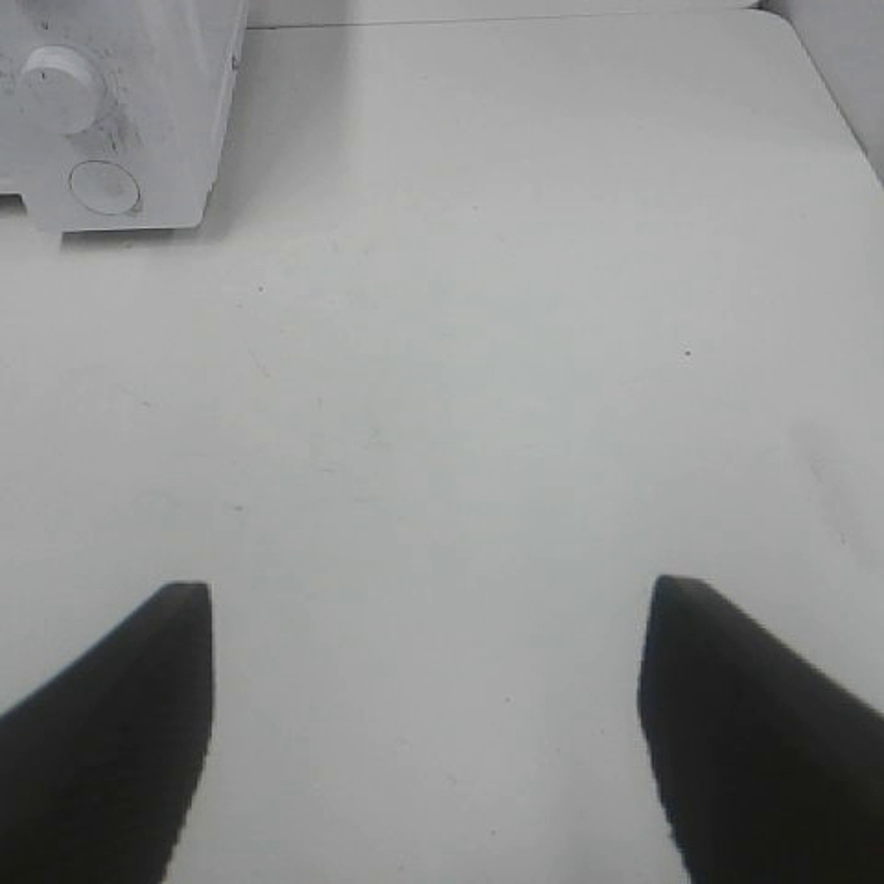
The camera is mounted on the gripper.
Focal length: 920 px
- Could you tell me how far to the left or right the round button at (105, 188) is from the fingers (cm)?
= left 16.4
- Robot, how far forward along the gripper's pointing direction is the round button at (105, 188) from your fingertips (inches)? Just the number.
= 16.1
